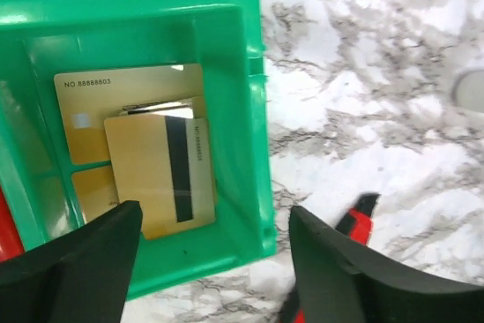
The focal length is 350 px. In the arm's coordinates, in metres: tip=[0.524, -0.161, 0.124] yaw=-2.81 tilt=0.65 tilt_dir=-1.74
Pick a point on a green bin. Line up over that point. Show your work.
Green bin: at (9, 46)
Going straight down, the gripper lands at: (171, 160)
Error right in the picture: about -0.078 m
Error up in the picture: about 0.069 m
Picture right, in the arm's axes = (cos(yaw), sin(yaw)) = (cos(-2.81), sin(-2.81)) = (-0.946, -0.326)
Picture up, in the arm's axes = (-sin(yaw), cos(yaw)) = (0.326, -0.946)
Move = error right * picture right + error up * picture up = -0.078 * (-0.946, -0.326) + 0.069 * (0.326, -0.946) = (0.096, -0.040) m
New position = tip + move = (0.524, -0.161) + (0.096, -0.040) = (0.620, -0.201) m
Length of the move = sqrt(0.096^2 + (-0.040)^2) = 0.104 m
Already lined up (within 0.02 m)? 0.104 >= 0.02, so no
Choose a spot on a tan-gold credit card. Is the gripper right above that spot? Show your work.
Tan-gold credit card: at (160, 152)
Going straight down, the gripper lands at: (171, 160)
Error right in the picture: about -0.007 m
Error up in the picture: about 0.007 m
Picture right, in the arm's axes = (cos(yaw), sin(yaw)) = (cos(-2.81), sin(-2.81)) = (-0.946, -0.326)
Picture up, in the arm's axes = (-sin(yaw), cos(yaw)) = (0.326, -0.946)
Move = error right * picture right + error up * picture up = -0.007 * (-0.946, -0.326) + 0.007 * (0.326, -0.946) = (0.009, -0.004) m
New position = tip + move = (0.524, -0.161) + (0.009, -0.004) = (0.533, -0.165) m
Length of the move = sqrt(0.009^2 + (-0.004)^2) = 0.010 m
Lined up (within 0.02 m)? 0.010 < 0.02, so yes
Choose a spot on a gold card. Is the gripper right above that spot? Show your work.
Gold card: at (95, 187)
Going straight down, the gripper lands at: (171, 160)
Error right in the picture: about -0.049 m
Error up in the picture: about -0.016 m
Picture right, in the arm's axes = (cos(yaw), sin(yaw)) = (cos(-2.81), sin(-2.81)) = (-0.946, -0.326)
Picture up, in the arm's axes = (-sin(yaw), cos(yaw)) = (0.326, -0.946)
Move = error right * picture right + error up * picture up = -0.049 * (-0.946, -0.326) + (-0.016) * (0.326, -0.946) = (0.041, 0.031) m
New position = tip + move = (0.524, -0.161) + (0.041, 0.031) = (0.565, -0.130) m
Length of the move = sqrt(0.041^2 + 0.031^2) = 0.051 m
Lined up (within 0.02 m)? 0.051 >= 0.02, so no
